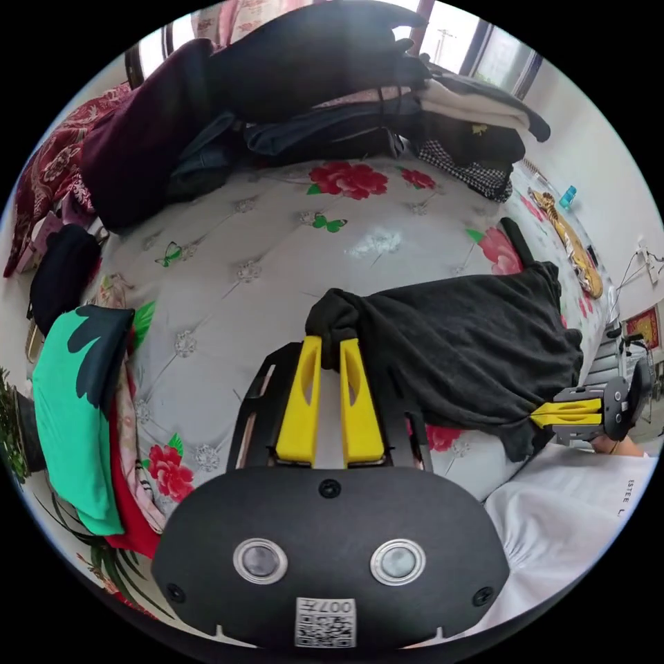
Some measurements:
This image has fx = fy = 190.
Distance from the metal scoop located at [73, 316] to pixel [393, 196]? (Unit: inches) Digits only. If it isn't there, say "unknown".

unknown

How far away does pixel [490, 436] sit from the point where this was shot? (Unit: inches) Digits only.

7.0

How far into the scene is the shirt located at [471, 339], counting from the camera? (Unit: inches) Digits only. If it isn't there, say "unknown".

8.3

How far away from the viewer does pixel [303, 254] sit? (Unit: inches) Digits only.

8.8

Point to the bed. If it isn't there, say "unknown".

[263, 235]

